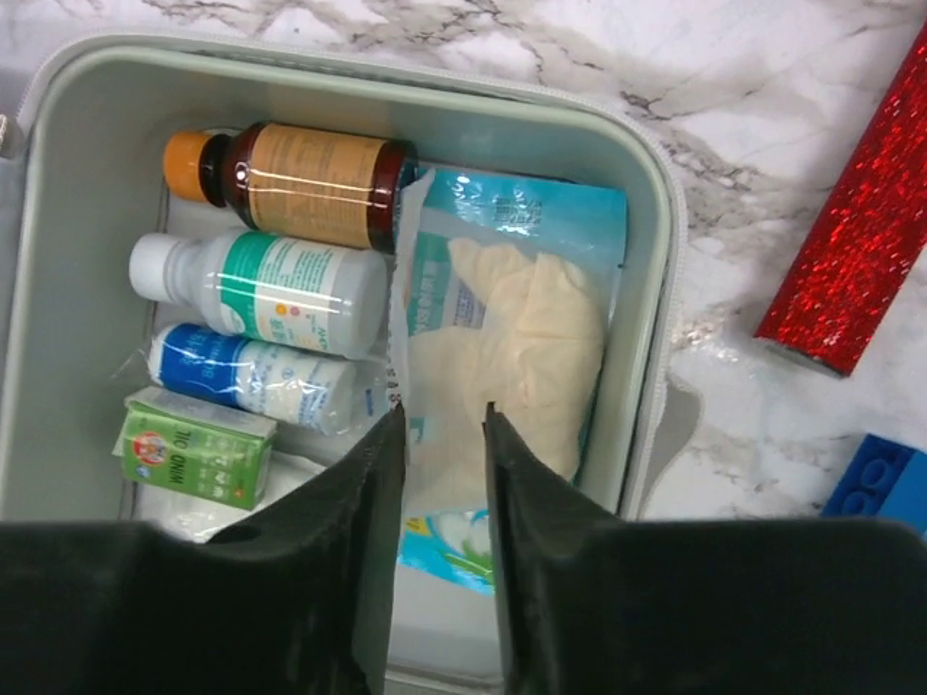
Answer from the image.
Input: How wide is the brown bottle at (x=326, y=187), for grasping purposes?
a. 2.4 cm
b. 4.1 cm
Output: b
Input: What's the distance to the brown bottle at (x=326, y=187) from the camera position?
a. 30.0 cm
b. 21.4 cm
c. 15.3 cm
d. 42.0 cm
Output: b
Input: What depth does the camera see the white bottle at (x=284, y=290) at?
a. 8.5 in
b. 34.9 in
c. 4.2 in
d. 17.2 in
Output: a
